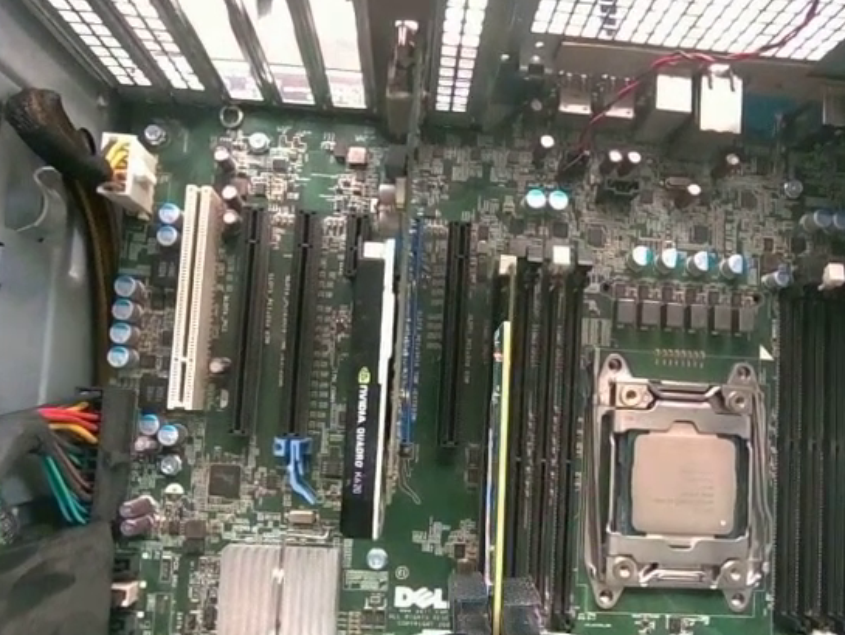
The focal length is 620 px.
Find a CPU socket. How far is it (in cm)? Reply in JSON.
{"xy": [676, 457], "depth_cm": 24.8}
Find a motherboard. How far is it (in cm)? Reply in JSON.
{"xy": [273, 376], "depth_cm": 24.5}
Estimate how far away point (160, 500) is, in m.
0.24
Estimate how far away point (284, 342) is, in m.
0.24
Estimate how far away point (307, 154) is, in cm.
25.2
